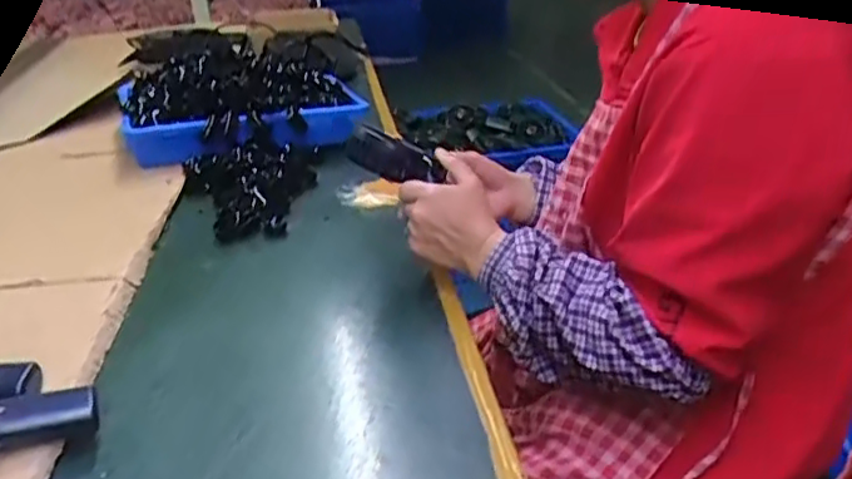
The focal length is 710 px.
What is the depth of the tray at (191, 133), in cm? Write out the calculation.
Edges: (122, 120), (366, 112)
Actual size ≈ 40.3 cm
Size in the image = √((366 − 122)² + (120 − 112)²) = 244 px
Distance from the camera = focal length × actual size ÷ size in the image = 710 × 40.3 ÷ 244 = 117.3 cm
